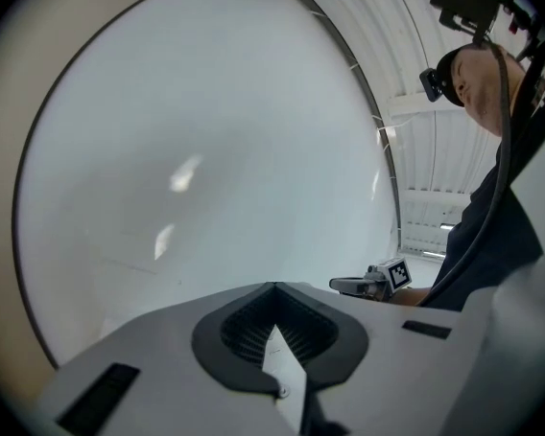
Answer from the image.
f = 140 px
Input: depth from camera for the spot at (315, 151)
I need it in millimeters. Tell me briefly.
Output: Seen from the camera, the spot at (315, 151) lies at a depth of 591 millimeters.
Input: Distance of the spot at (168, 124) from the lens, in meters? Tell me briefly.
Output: The estimated depth of the spot at (168, 124) from the camera is 0.252 meters.
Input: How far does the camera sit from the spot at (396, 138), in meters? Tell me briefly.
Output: From the viewpoint of this photo, the spot at (396, 138) is 1.277 meters away.
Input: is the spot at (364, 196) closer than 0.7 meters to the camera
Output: no
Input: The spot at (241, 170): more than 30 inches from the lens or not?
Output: no
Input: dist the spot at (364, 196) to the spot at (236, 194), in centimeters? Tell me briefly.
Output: distance from the spot at (364, 196) to the spot at (236, 194) is roughly 111.1 centimeters
